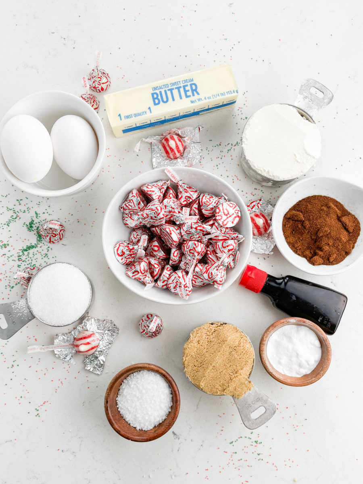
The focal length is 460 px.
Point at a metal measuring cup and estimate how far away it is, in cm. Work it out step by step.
Pixel: (305, 111)
Opposite edges: (254, 180), (322, 84)
Apparent span = √((322 - 254)² + (180 - 84)²) = 118 px
Actual span ≈ 11.3 cm
Distance = focal length × actual span / apparent span = 460 × 11.3 / 118 = 44.1 cm
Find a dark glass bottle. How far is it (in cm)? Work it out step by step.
Pixel: (298, 297)
Opposite edges: (242, 274), (341, 314)
Apparent span = √((341 - 242)² + (314 - 274)²) = 107 px
Actual span ≈ 10.1 cm
Distance = focal length × actual span / apparent span = 460 × 10.1 / 107 = 43.4 cm
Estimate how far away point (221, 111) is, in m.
0.453
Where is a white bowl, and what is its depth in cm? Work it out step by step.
Pixel: (124, 233)
Opposite edges: (103, 246), (249, 218)
Apparent span = √((249 - 103)² + (246 - 218)²) = 149 px
Actual span ≈ 12.6 cm
Distance = focal length × actual span / apparent span = 460 × 12.6 / 149 = 38.9 cm
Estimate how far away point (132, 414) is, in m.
0.407
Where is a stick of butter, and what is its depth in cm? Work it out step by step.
Pixel: (171, 100)
Opposite edges: (109, 116), (234, 82)
Apparent span = √((234 - 109)² + (116 - 82)²) = 130 px
Actual span ≈ 12.2 cm
Distance = focal length × actual span / apparent span = 460 × 12.2 / 130 = 43.2 cm
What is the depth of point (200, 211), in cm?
40.8
